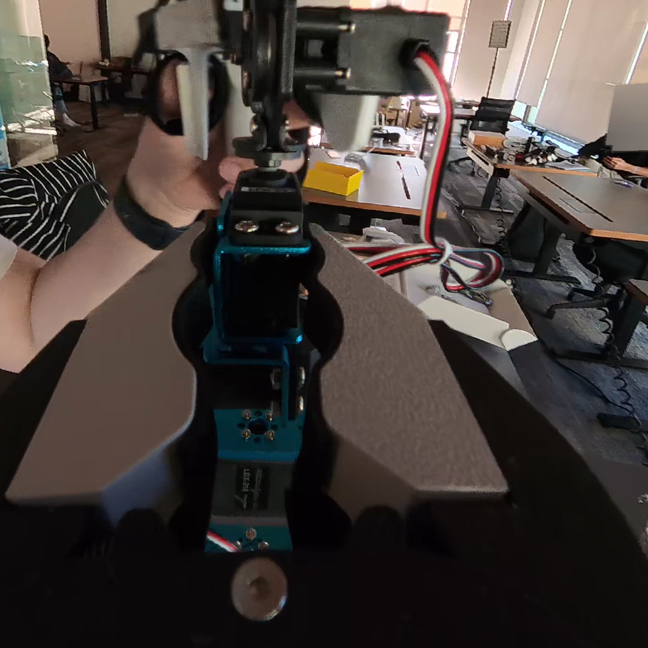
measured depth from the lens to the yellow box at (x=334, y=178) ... 2.30 m
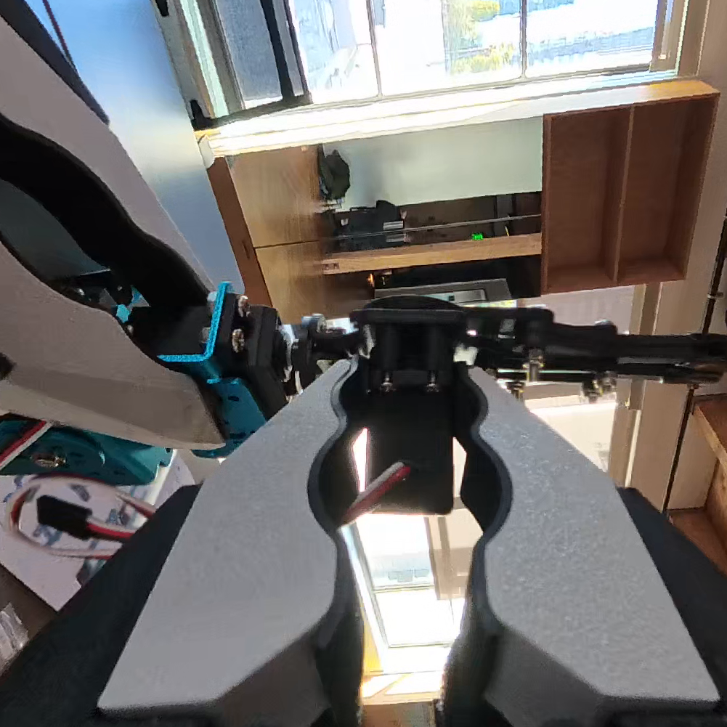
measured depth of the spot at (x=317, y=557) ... 0.08 m
